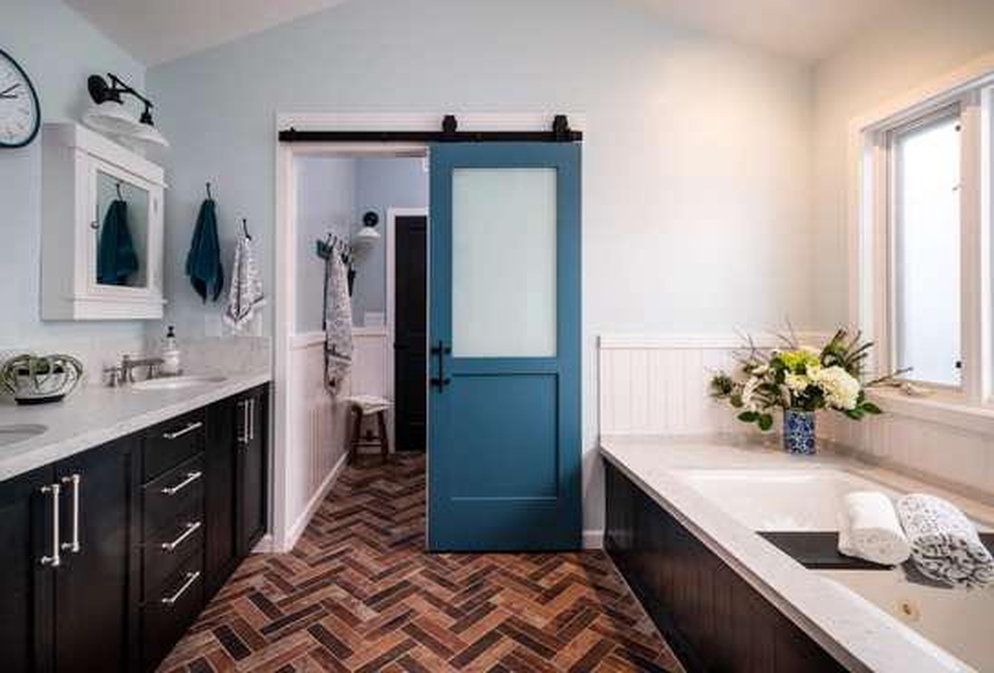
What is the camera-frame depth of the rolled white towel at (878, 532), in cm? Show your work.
Edge pixels: (875, 490), (875, 564)
Actual span across the view ≈ 22.4 cm
Span in the image = 564 − 490 = 74 px
Focal length ≈ 440 px
Depth = focal length × actual span / span in the image = 440 × 22.4 / 74 = 133.2 cm
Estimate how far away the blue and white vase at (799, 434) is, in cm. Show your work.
Edge pixels: (799, 409), (799, 454)
Actual span across the view ≈ 21.1 cm
Span in the image = 454 − 409 = 45 px
Depth = focal length × actual span / span in the image = 440 × 21.1 / 45 = 206.3 cm
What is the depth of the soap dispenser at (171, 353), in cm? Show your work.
Edge pixels: (170, 325), (170, 375)
Actual span across the view ≈ 23.8 cm
Span in the image = 375 − 325 = 50 px
Depth = focal length × actual span / span in the image = 440 × 23.8 / 50 = 209.4 cm
